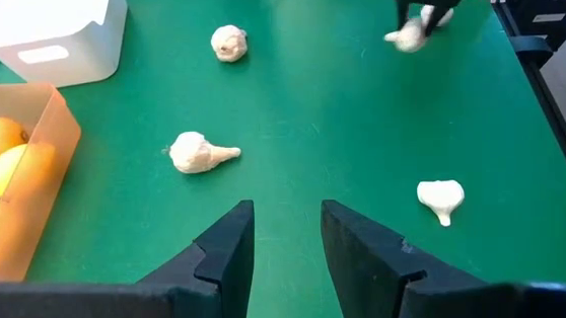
Is the garlic bulb at (195, 155) on the gripper's right or left side? Answer in a sentence. -> The garlic bulb at (195, 155) lies to the gripper's left.
distance camera the garlic bulb at (195, 155)
I need it in cm. Answer in a sentence. -> From the viewpoint of this photo, the garlic bulb at (195, 155) is 33.0 cm away.
